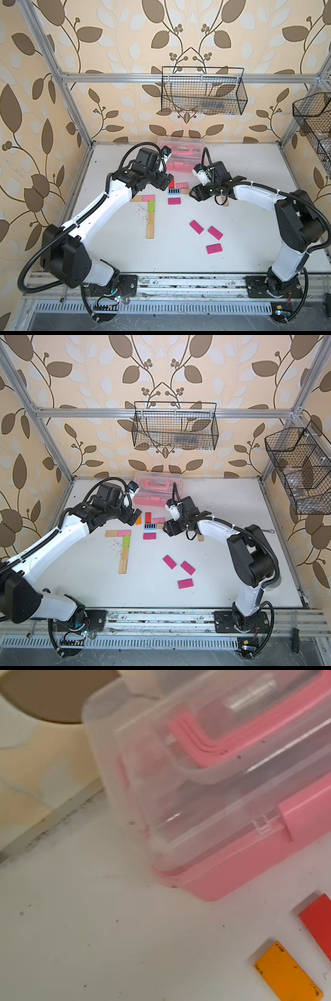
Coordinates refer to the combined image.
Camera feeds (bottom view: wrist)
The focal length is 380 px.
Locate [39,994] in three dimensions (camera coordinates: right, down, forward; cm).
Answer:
(-11.4, 14.6, 40.9)

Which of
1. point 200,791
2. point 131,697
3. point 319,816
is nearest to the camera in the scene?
point 200,791

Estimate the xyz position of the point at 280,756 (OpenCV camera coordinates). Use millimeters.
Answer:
(75, -50, 247)

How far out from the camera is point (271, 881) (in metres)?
0.334

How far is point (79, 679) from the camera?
44.3 centimetres

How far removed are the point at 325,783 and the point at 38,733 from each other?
12.46 inches

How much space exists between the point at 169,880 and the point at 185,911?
0.071 metres

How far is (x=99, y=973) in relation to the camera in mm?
385

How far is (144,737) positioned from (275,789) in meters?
0.103

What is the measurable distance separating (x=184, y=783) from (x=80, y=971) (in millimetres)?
223

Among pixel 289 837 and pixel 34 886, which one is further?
pixel 34 886

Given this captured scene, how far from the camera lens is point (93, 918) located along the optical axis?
416 mm

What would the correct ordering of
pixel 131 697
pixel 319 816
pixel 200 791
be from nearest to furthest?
pixel 200 791 < pixel 319 816 < pixel 131 697

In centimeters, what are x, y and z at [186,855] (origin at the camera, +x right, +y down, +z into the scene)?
(1.8, 1.4, 29.1)

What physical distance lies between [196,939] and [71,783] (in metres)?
0.253

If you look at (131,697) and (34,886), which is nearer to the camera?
(131,697)

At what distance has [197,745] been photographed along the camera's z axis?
0.274 m

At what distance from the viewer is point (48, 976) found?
41.2 cm

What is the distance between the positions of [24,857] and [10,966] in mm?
116

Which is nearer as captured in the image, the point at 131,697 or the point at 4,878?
the point at 131,697

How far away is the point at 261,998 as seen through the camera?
0.294 meters

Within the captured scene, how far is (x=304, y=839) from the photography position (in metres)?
0.306

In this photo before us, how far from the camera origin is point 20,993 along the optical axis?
421 millimetres
